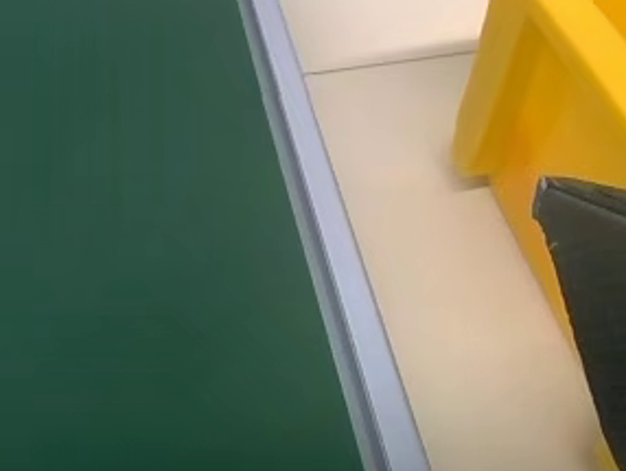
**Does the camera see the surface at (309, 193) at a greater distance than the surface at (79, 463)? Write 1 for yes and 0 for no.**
1

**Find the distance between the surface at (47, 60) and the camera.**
7.6 inches.

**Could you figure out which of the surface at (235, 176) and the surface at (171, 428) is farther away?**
The surface at (235, 176).

